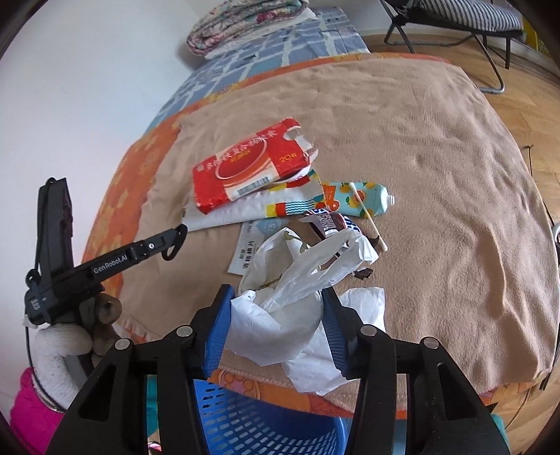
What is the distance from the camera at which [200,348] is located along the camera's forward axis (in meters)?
0.066

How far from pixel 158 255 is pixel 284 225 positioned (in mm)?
207

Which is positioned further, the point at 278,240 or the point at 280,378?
the point at 280,378

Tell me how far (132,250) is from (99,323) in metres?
0.085

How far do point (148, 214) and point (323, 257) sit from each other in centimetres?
38.6

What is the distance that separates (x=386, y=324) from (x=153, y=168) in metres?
0.586

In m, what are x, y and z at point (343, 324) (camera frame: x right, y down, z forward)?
(0.026, 0.039, 0.079)

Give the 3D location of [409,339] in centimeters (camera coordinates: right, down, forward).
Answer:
(10.9, 9.2, 14.2)

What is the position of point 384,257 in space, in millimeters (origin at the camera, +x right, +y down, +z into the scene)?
(93, 26, 177)

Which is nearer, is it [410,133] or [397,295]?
[397,295]

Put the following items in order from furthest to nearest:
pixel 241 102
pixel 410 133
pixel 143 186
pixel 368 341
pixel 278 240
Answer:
1. pixel 143 186
2. pixel 241 102
3. pixel 410 133
4. pixel 278 240
5. pixel 368 341

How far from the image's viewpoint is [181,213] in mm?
316

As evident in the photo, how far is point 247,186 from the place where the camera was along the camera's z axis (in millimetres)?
232

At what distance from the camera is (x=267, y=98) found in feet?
1.190

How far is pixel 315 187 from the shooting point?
217 mm

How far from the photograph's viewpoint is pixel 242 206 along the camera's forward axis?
251 millimetres

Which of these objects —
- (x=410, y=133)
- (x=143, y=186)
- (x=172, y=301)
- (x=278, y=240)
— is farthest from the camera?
(x=143, y=186)

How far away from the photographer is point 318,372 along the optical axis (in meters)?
0.121

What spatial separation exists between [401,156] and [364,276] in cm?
14.6

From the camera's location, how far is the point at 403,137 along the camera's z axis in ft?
0.719

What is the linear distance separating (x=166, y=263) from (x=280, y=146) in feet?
0.736

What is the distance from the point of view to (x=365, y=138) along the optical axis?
0.785 feet

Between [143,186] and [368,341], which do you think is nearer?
[368,341]
